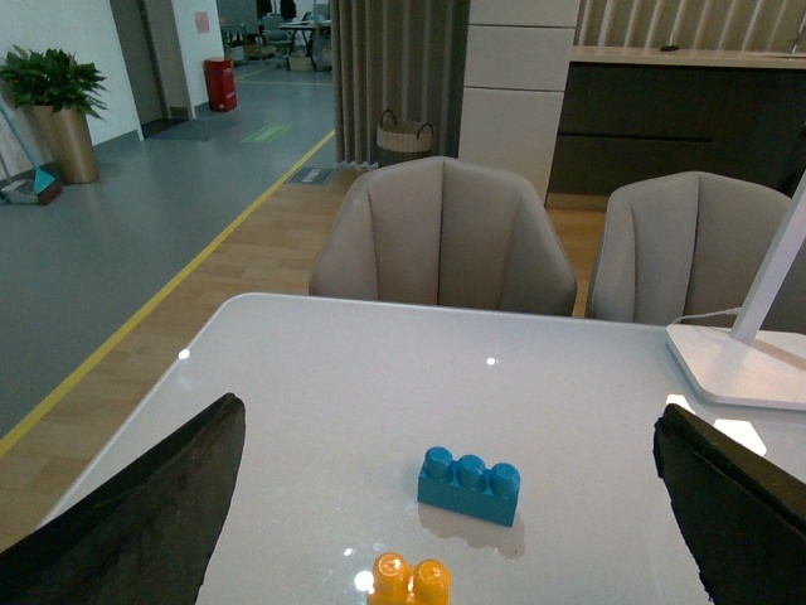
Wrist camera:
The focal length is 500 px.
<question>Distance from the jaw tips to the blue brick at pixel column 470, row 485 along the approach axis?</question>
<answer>24.1 cm.</answer>
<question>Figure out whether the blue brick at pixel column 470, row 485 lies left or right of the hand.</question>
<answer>Right.</answer>
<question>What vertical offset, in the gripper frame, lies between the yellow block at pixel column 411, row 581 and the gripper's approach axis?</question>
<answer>Down by 30.1 cm.</answer>
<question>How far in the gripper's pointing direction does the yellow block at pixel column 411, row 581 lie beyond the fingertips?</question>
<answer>14.9 cm.</answer>
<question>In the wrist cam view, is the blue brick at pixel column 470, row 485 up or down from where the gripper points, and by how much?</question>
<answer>Down by 30.2 cm.</answer>
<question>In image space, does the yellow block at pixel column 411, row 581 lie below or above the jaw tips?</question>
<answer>Below.</answer>
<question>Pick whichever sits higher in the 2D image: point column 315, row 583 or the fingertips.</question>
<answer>The fingertips.</answer>
